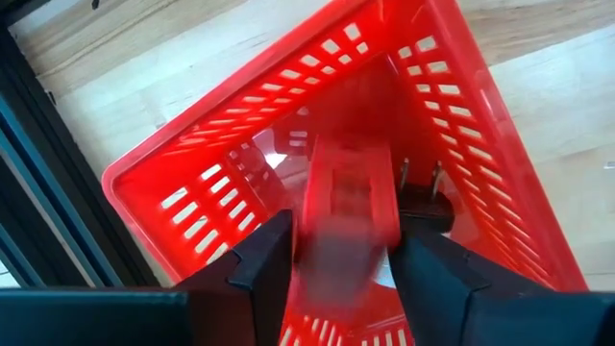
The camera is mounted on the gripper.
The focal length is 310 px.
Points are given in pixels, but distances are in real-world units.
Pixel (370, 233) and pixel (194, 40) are 11.3 cm apart.
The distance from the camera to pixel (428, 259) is 7.4 cm.
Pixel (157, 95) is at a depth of 14.9 cm.
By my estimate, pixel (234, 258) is 7.1 cm from the camera.
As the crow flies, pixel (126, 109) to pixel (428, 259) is 15.4 cm.
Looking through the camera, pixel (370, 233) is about 8.5 cm away.
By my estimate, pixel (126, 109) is 15.5 cm from the camera.
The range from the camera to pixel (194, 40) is 13.6 cm.
